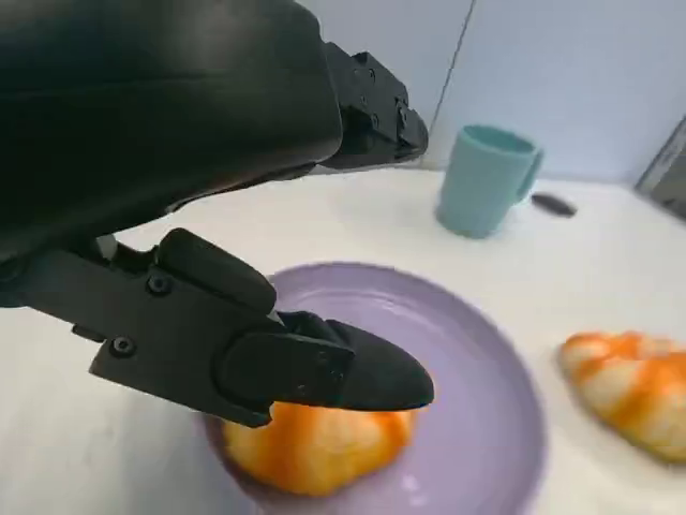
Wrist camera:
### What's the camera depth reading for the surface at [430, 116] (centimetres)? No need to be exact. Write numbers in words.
Fifty-five centimetres

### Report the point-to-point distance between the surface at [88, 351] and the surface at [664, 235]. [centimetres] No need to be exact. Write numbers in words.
Seventy-four centimetres

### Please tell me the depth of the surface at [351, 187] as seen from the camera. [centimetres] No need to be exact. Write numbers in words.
Fifty-four centimetres

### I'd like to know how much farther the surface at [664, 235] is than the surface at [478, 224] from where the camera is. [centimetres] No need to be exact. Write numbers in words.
Fourteen centimetres

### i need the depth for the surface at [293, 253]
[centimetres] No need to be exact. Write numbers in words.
Forty centimetres

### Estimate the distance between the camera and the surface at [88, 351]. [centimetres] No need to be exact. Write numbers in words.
Twenty-seven centimetres

